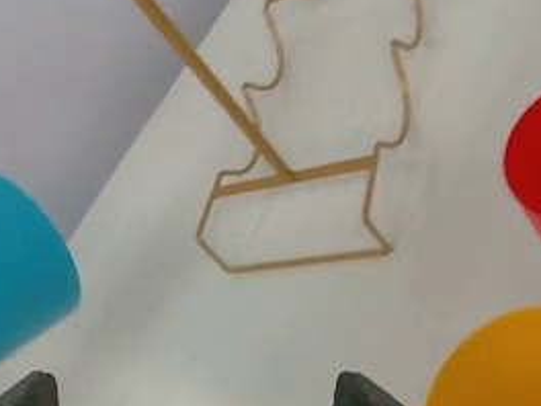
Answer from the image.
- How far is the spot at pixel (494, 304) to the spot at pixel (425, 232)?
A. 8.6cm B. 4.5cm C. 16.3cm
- A.
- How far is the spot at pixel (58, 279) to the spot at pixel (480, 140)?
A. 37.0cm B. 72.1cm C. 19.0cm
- A.
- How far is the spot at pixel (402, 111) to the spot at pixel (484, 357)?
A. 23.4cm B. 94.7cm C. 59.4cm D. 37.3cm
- D.
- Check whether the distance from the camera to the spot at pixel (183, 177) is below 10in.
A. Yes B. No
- B.
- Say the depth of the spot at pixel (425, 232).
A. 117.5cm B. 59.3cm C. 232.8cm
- B.
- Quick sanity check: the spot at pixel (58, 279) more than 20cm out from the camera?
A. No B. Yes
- B.
